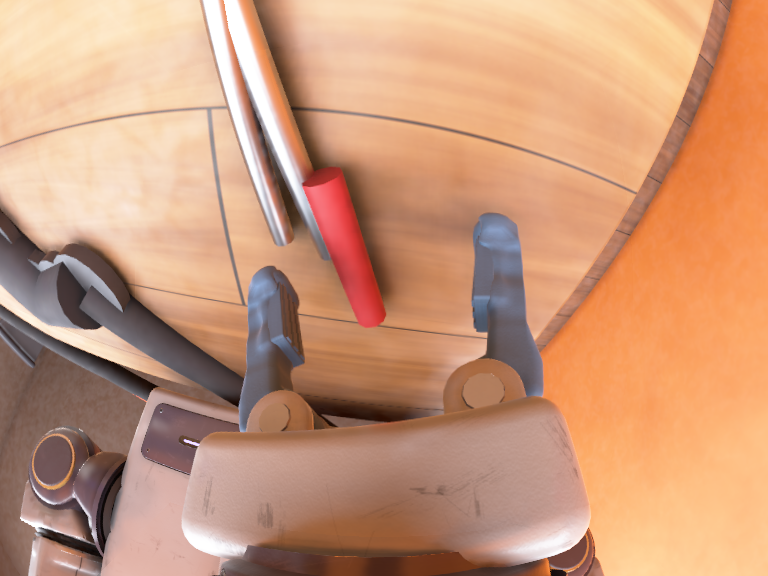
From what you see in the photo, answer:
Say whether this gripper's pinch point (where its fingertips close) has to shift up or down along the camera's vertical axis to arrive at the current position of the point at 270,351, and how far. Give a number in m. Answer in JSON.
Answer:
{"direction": "down", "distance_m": 0.030}

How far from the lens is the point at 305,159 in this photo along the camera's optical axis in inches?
4.16

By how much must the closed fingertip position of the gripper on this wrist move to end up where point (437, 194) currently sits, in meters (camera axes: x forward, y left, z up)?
(0.002, -0.024, 0.028)

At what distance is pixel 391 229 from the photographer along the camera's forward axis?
0.139 m

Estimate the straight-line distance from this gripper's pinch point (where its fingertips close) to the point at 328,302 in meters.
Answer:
0.065

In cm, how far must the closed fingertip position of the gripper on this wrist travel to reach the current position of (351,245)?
1.3

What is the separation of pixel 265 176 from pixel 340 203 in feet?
0.101

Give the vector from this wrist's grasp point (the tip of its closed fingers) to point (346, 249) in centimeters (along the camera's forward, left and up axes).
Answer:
(0.2, 1.3, 0.4)

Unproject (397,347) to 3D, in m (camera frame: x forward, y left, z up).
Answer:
(0.206, -0.009, -0.039)

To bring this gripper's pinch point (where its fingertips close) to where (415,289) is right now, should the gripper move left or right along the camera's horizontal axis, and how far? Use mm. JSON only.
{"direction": "right", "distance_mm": 18}

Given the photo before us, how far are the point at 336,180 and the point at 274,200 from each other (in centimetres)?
2.9

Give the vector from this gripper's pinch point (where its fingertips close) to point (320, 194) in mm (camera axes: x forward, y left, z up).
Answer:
(-16, 20, 22)

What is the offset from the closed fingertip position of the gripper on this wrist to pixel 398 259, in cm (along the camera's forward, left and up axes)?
(2.9, -0.9, 0.3)

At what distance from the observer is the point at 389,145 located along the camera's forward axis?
0.111 meters

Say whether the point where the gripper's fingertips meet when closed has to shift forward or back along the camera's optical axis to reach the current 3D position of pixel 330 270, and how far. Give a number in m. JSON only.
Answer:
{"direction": "forward", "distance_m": 0.036}

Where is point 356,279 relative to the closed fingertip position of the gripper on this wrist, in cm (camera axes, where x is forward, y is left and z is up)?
(1.3, 1.0, -0.7)

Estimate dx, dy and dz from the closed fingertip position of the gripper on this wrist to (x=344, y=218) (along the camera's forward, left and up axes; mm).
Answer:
(-7, 13, 15)

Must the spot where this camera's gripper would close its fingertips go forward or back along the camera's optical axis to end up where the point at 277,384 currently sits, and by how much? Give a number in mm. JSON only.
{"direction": "back", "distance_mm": 39}

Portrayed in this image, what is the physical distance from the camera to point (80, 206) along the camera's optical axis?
128mm

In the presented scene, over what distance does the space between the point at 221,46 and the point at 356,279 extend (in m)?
0.105
